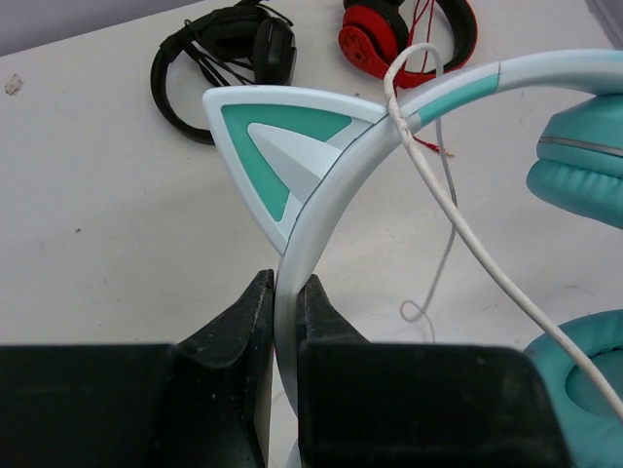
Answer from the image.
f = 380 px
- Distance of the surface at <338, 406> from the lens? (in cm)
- 3.0 cm
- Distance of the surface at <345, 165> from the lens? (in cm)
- 11.4 cm
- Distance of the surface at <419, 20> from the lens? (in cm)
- 55.5 cm
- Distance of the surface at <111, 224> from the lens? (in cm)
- 48.1 cm
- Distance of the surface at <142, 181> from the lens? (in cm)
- 49.4 cm
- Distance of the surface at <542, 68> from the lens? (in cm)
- 10.8 cm
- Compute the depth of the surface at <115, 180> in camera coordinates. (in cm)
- 49.3 cm
